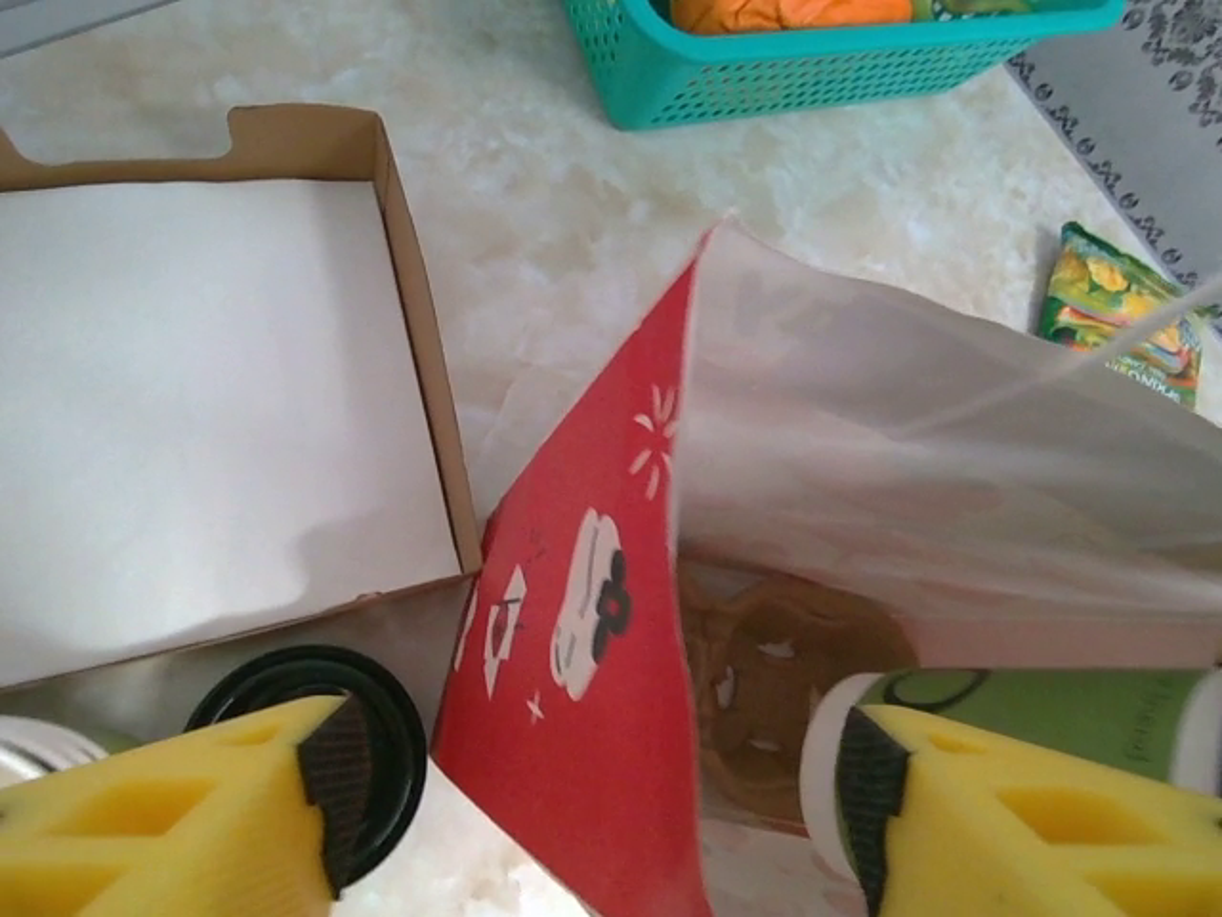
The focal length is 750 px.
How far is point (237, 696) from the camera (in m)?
0.278
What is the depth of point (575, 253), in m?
0.409
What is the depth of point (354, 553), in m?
0.325
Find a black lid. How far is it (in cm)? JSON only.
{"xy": [281, 677], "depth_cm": 28.6}
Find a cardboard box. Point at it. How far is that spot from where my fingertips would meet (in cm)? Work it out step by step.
Where the fingertips would meet: at (604, 739), depth ≈ 9.4 cm
Cardboard box: at (337, 148), depth ≈ 33.9 cm
Ahead = object depth - fingertip depth = 33.9 - 9.4 = 24.5 cm
Right of the fingertips ≈ -12.0 cm
Down from the fingertips ≈ -17.8 cm
Straight-line distance = sqrt(ahead^2 + right^2 + down^2) = sqrt(24.5^2 + (-12.0)^2 + (-17.8)^2) = 32.6 cm
